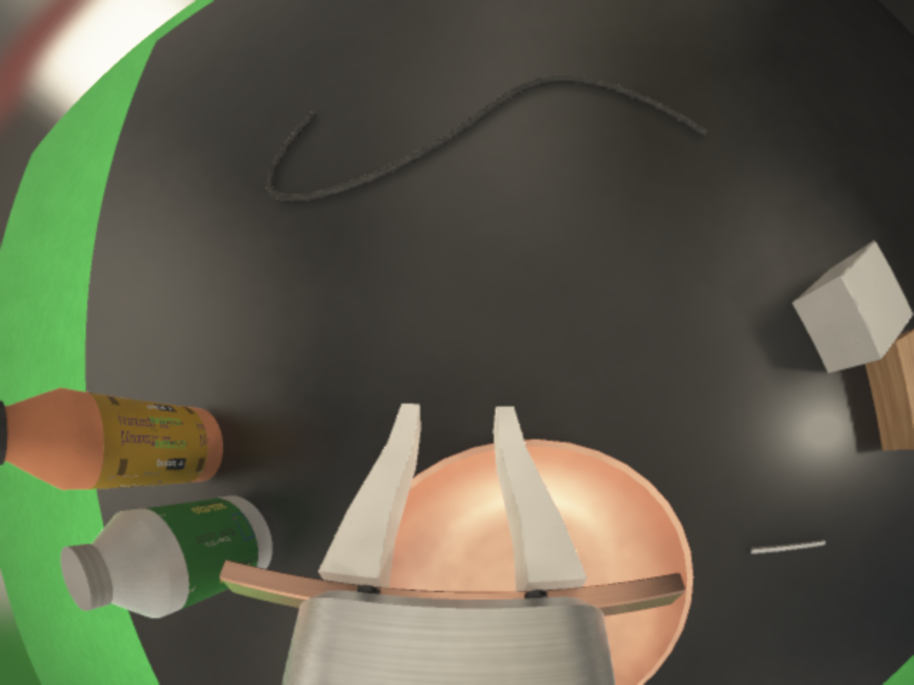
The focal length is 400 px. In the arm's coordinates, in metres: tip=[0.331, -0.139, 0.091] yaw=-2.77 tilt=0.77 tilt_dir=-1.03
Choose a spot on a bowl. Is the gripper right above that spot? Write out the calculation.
Bowl: at (597, 517)
Where the gripper would land if it went straight down: (480, 421)
Error right in the picture: about 0.062 m
Error up in the picture: about -0.050 m
Picture right, in the arm's axes = (cos(yaw), sin(yaw)) = (cos(-2.77), sin(-2.77)) = (-0.932, -0.363)
Picture up, in the arm's axes = (-sin(yaw), cos(yaw)) = (0.363, -0.932)
Move = error right * picture right + error up * picture up = 0.062 * (-0.932, -0.363) + (-0.050) * (0.363, -0.932) = (-0.076, 0.024) m
Target = tip + move = (0.331, -0.139) + (-0.076, 0.024) = (0.255, -0.115) m
Length of the move = sqrt((-0.076)^2 + 0.024^2) = 0.080 m
Lined up (within 0.02 m)? 0.080 >= 0.02, so no
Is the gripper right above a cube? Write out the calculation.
Cube: at (854, 310)
Where the gripper would land if it went straight down: (480, 421)
Error right in the picture: about 0.210 m
Error up in the picture: about 0.048 m
Picture right, in the arm's axes = (cos(yaw), sin(yaw)) = (cos(-2.77), sin(-2.77)) = (-0.932, -0.363)
Picture up, in the arm's axes = (-sin(yaw), cos(yaw)) = (0.363, -0.932)
Move = error right * picture right + error up * picture up = 0.210 * (-0.932, -0.363) + 0.048 * (0.363, -0.932) = (-0.178, -0.121) m
Target = tip + move = (0.331, -0.139) + (-0.178, -0.121) = (0.153, -0.260) m
Length of the move = sqrt((-0.178)^2 + (-0.121)^2) = 0.215 m
Lined up (within 0.02 m)? 0.215 >= 0.02, so no
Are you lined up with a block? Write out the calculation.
Block: at (893, 393)
Where the gripper would land if it went straight down: (480, 421)
Error right in the picture: about 0.275 m
Error up in the picture: about 0.003 m
Picture right, in the arm's axes = (cos(yaw), sin(yaw)) = (cos(-2.77), sin(-2.77)) = (-0.932, -0.363)
Picture up, in the arm's axes = (-sin(yaw), cos(yaw)) = (0.363, -0.932)
Move = error right * picture right + error up * picture up = 0.275 * (-0.932, -0.363) + 0.003 * (0.363, -0.932) = (-0.255, -0.103) m
Target = tip + move = (0.331, -0.139) + (-0.255, -0.103) = (0.076, -0.242) m
Length of the move = sqrt((-0.255)^2 + (-0.103)^2) = 0.275 m
Lined up (within 0.02 m)? 0.275 >= 0.02, so no
